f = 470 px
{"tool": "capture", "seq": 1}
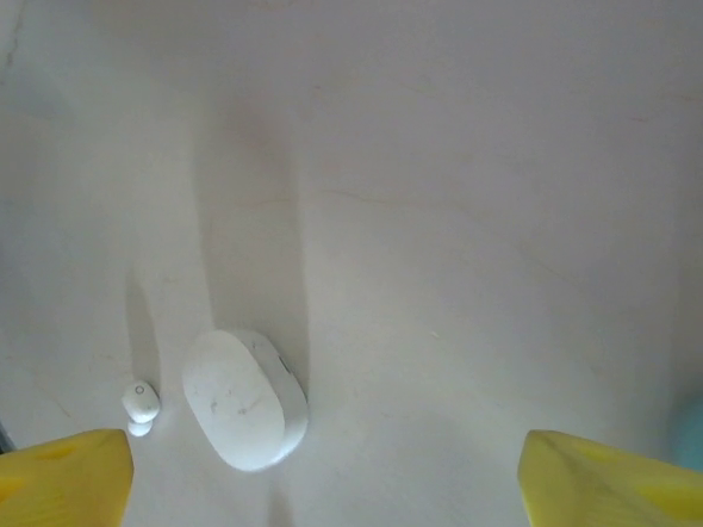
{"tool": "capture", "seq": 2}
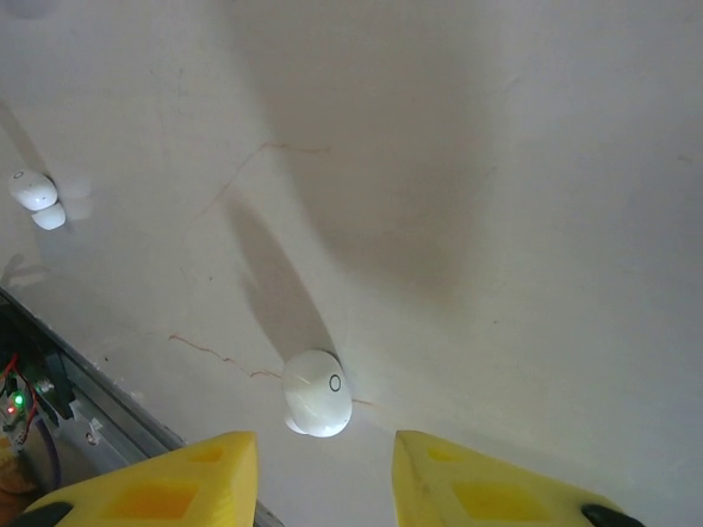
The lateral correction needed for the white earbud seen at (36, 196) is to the left.
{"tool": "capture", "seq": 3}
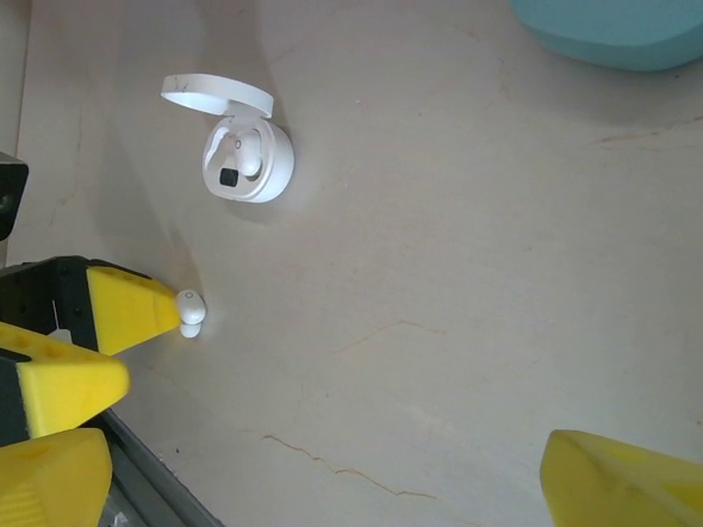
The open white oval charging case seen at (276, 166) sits 0.152m from the gripper's fingertips.
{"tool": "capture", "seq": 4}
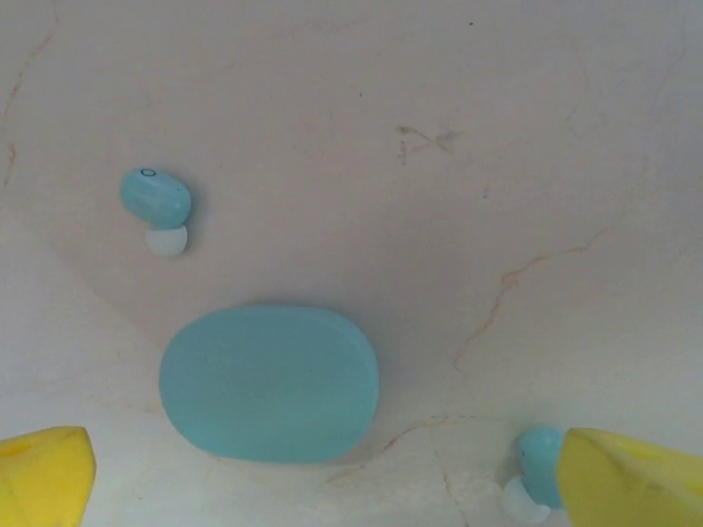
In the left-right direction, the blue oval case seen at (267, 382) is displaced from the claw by 0.015m left.
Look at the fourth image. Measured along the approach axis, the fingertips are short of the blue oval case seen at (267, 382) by 0.028m.
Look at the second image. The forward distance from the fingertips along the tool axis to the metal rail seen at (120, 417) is 0.143m.
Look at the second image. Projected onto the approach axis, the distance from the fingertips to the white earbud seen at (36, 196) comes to 0.116m.
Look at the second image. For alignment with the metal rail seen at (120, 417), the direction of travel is left.
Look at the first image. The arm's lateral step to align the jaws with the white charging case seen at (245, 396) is 0.031m left.
